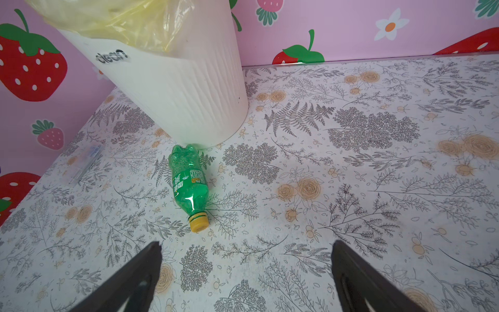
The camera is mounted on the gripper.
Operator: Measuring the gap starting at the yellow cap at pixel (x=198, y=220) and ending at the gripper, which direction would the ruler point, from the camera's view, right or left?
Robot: right
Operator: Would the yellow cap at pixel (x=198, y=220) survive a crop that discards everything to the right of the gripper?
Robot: yes
